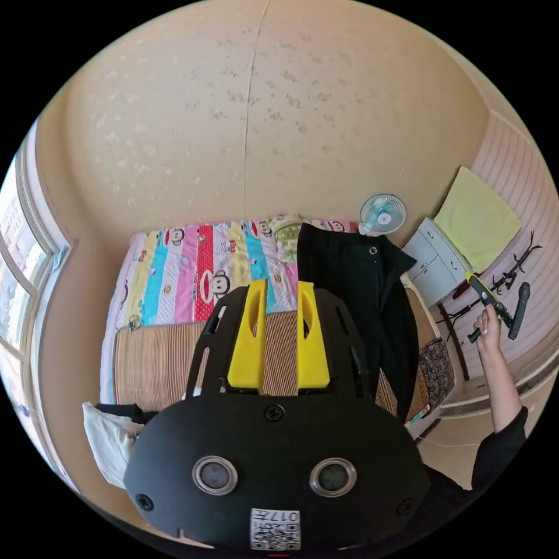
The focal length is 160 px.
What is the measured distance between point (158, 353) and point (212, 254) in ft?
2.418

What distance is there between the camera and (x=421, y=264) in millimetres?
1899

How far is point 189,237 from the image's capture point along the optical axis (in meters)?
1.178

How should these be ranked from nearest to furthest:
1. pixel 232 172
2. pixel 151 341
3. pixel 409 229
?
pixel 151 341 → pixel 232 172 → pixel 409 229

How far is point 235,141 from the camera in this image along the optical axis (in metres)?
0.807

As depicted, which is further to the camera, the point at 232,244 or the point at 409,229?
the point at 409,229

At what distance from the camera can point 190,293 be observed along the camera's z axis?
907 millimetres

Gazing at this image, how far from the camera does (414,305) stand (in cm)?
108.9

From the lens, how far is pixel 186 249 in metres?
1.103

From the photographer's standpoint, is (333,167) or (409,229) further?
(409,229)

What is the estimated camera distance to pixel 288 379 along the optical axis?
0.727 m

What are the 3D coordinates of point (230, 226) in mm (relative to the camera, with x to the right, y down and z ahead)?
(-444, -504, 1304)

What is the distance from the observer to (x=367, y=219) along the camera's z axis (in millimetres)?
1257

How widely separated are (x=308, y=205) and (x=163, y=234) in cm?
130.2

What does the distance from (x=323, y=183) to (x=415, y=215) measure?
59.62 inches

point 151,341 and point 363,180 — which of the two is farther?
point 363,180

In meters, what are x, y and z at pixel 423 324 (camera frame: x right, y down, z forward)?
(1.111, 0.310, 0.999)

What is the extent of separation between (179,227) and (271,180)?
88.3cm

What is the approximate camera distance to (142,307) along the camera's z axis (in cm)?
79.1

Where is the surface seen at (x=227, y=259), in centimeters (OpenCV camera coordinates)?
(-38.5, -18.2, 110.3)

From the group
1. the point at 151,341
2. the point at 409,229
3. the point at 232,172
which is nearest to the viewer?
the point at 151,341

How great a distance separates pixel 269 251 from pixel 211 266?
1.449 feet

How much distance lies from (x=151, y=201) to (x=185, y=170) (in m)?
0.402
